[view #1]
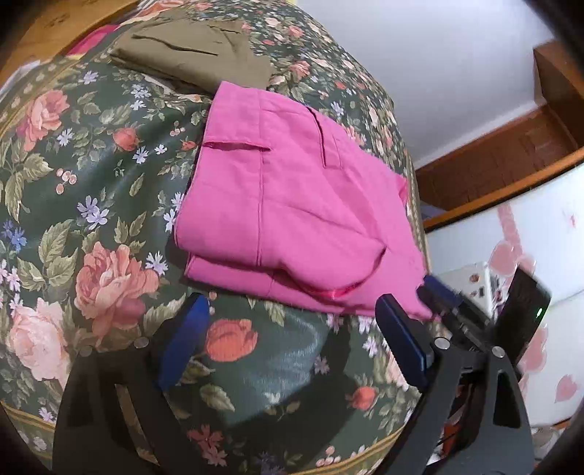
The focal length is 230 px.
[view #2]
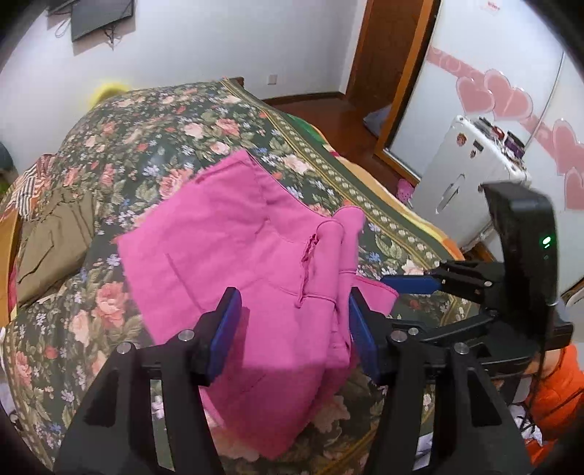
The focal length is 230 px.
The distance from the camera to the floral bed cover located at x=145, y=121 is 42.5 cm.
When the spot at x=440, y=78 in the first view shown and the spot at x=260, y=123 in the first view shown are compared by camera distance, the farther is the spot at x=440, y=78 in the first view shown.
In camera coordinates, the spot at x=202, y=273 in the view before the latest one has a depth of 10.5 cm.
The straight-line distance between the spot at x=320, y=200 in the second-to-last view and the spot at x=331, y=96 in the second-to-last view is 28.8 cm.
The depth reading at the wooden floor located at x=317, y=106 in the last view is 185.4 cm.
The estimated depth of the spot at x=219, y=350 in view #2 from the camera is 7.4 cm.
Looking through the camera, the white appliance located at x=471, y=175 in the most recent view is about 61.2 cm away.
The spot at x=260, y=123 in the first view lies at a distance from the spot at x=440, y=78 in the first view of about 193.8 cm.
